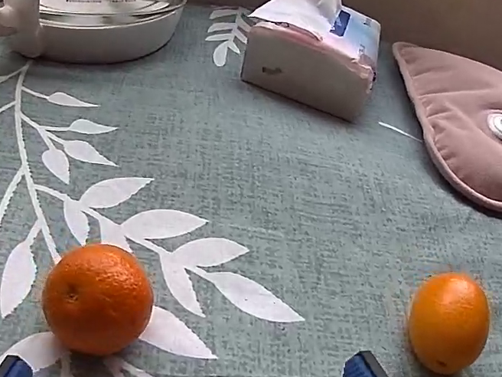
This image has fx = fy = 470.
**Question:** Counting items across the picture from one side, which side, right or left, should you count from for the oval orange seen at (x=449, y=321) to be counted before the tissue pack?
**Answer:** right

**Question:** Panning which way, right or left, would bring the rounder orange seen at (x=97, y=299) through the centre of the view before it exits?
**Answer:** left

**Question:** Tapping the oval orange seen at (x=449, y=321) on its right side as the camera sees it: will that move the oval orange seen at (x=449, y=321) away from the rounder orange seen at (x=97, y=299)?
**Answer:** no

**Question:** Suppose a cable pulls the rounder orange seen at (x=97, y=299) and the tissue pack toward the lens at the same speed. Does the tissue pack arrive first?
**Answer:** no

